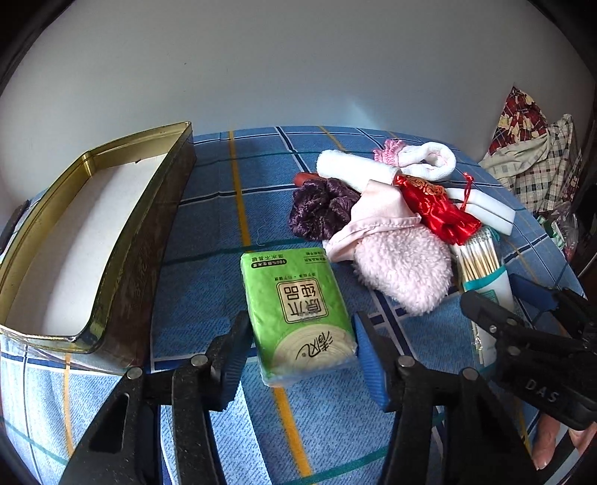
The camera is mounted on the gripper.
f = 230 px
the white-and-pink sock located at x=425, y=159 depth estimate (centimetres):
22
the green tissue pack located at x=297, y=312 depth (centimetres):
10
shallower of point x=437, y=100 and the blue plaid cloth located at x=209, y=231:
blue plaid cloth located at x=209, y=231
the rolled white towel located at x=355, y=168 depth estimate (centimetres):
18
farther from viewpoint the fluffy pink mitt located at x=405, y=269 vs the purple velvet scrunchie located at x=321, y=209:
purple velvet scrunchie
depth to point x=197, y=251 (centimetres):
16
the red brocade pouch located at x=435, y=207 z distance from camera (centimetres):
16
